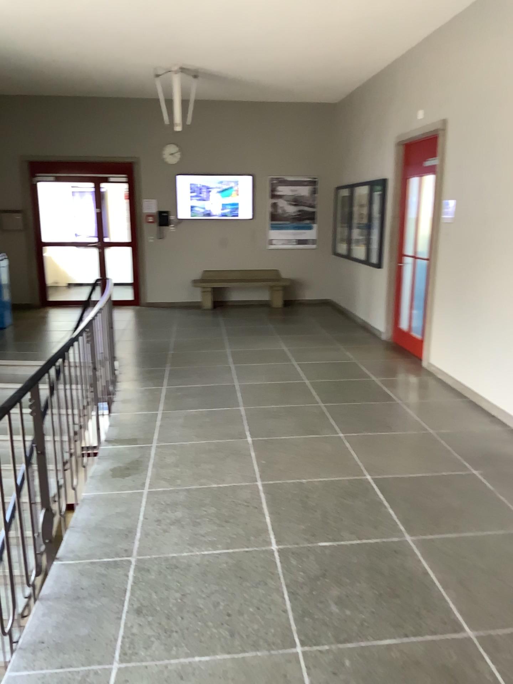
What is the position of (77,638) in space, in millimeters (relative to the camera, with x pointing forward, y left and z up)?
(2205, 693, -1184)

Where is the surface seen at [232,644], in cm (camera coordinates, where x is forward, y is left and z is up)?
(219, 9, -119)

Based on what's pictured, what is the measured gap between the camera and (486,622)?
2291mm

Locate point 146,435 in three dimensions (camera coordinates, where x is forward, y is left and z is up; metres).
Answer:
(4.20, 0.80, -0.75)

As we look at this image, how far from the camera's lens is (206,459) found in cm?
378

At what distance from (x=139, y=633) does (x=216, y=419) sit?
91.4 inches

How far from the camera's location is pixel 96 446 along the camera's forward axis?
396 cm

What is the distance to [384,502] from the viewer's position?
10.5 feet

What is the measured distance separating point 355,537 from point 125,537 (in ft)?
3.84

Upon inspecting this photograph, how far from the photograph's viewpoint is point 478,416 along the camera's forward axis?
14.9 ft

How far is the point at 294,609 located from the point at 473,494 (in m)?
1.46

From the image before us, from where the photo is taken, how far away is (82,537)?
2889 millimetres

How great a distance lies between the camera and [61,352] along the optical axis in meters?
3.19

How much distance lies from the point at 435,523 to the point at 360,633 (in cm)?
95

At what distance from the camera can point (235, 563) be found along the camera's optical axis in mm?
2668

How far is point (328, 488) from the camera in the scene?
3.37m

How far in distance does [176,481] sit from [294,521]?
833 mm
